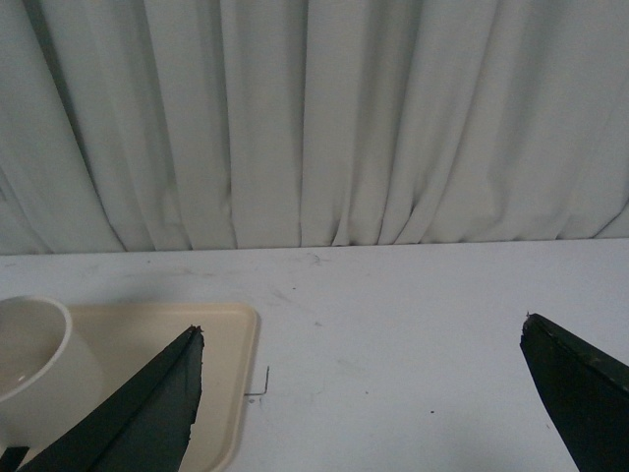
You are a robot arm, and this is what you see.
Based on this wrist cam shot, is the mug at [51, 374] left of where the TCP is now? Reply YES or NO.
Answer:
YES
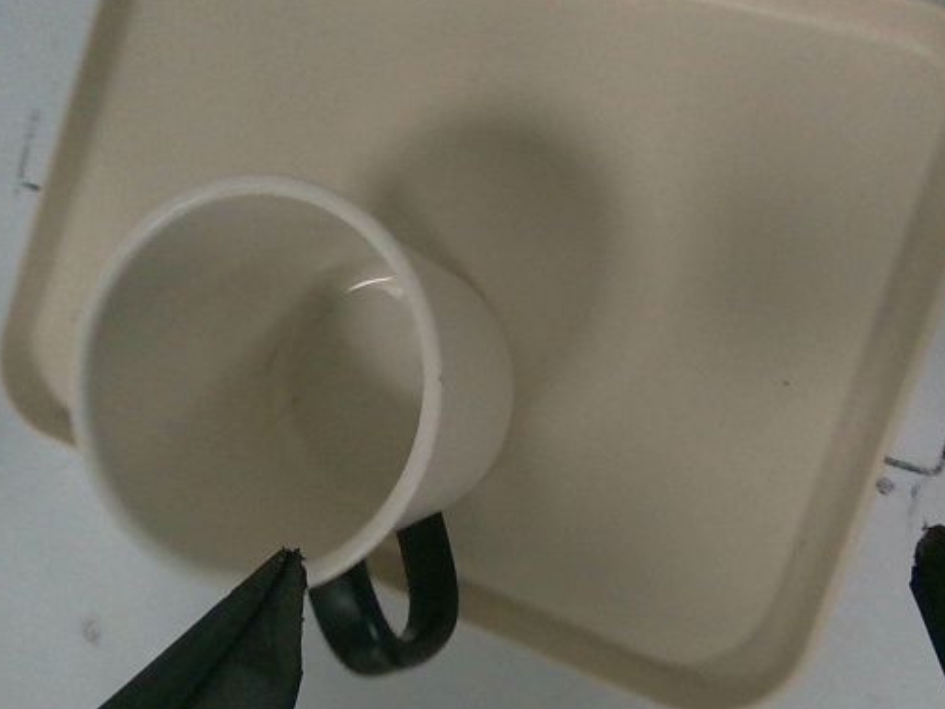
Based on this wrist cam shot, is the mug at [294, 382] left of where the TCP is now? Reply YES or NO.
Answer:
YES
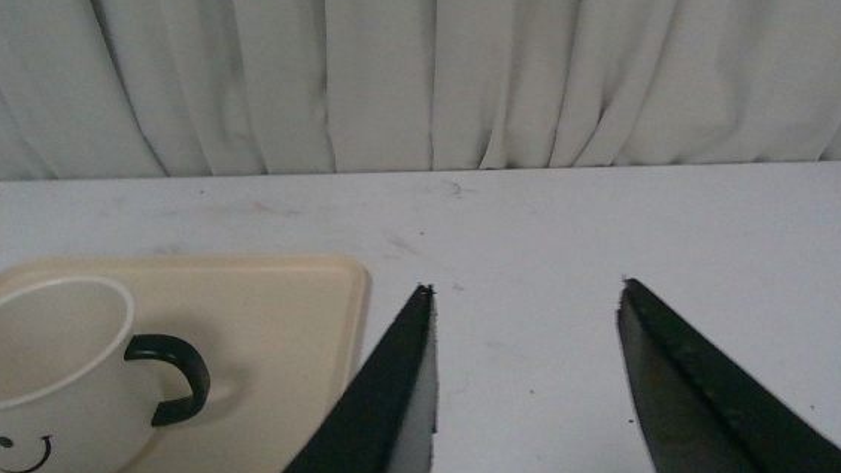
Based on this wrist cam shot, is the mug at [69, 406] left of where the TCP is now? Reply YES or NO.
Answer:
YES
